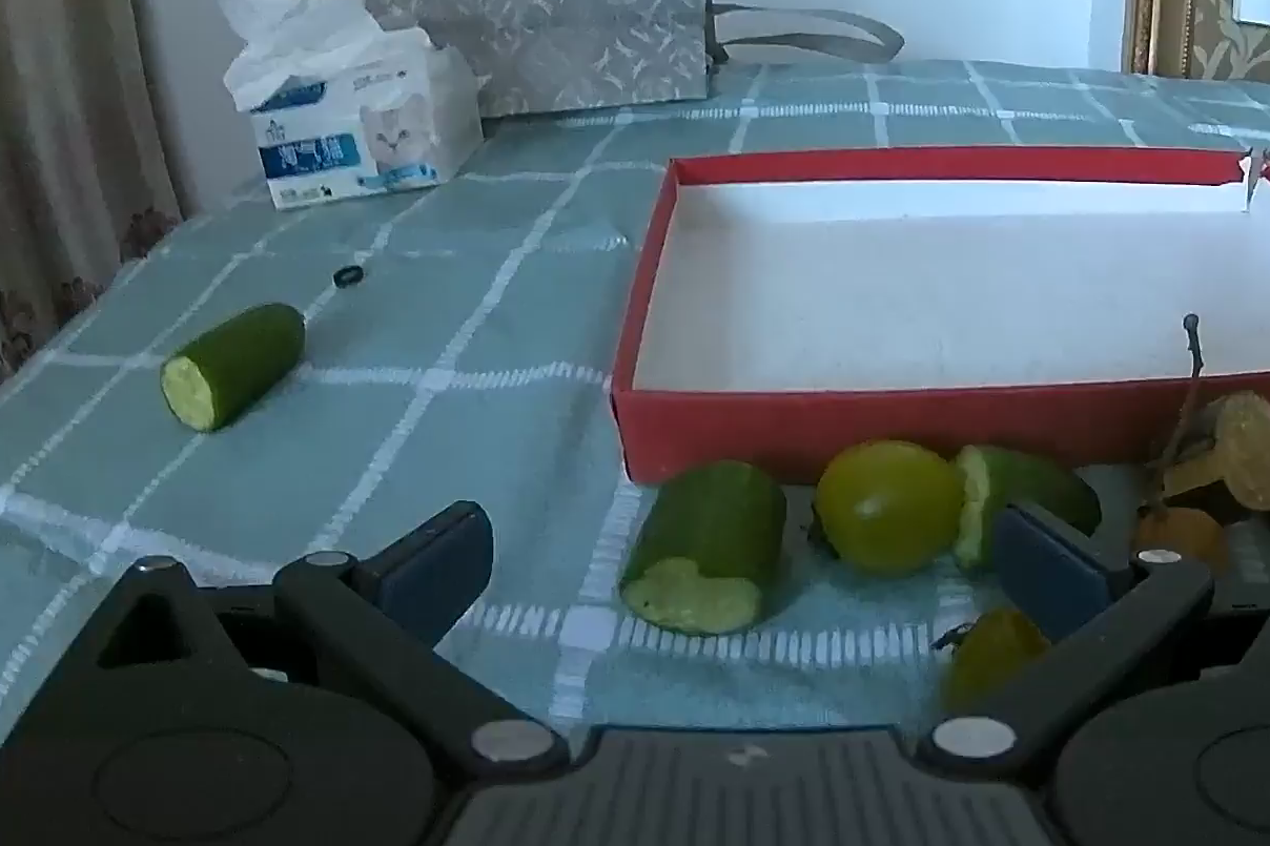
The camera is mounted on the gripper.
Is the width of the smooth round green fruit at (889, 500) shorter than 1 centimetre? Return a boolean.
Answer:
False
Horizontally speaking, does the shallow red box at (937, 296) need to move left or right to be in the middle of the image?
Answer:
left
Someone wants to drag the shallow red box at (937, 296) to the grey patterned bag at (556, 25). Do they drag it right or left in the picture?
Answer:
left
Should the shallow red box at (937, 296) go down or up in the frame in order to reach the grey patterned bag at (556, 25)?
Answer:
up
